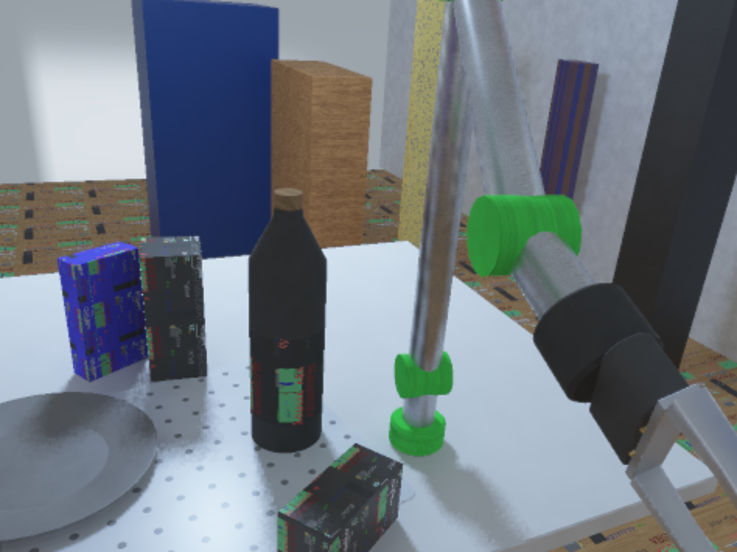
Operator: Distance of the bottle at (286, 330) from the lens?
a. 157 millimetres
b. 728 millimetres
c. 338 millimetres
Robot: b.
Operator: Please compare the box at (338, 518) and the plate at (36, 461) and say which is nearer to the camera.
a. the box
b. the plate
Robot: a.
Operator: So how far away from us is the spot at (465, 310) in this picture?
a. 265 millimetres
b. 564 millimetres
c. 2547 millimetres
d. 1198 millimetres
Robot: d.
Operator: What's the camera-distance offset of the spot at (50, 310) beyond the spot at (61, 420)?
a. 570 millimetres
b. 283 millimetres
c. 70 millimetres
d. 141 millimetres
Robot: b.
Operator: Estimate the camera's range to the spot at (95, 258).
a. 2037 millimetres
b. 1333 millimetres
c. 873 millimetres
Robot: c.
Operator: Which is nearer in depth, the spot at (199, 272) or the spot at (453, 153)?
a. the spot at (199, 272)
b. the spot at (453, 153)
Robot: b.
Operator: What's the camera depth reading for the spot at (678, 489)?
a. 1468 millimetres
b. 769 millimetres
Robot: b.
